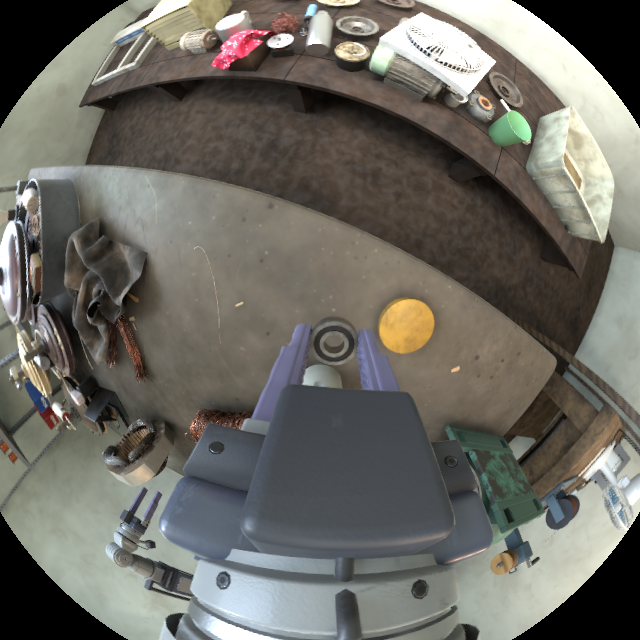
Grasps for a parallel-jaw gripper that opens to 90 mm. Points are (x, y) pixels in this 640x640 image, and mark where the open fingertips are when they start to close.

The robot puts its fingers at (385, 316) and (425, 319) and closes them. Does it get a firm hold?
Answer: No

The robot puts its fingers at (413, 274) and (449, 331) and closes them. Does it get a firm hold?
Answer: No

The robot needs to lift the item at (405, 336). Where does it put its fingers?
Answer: [[374, 347], [434, 300]]

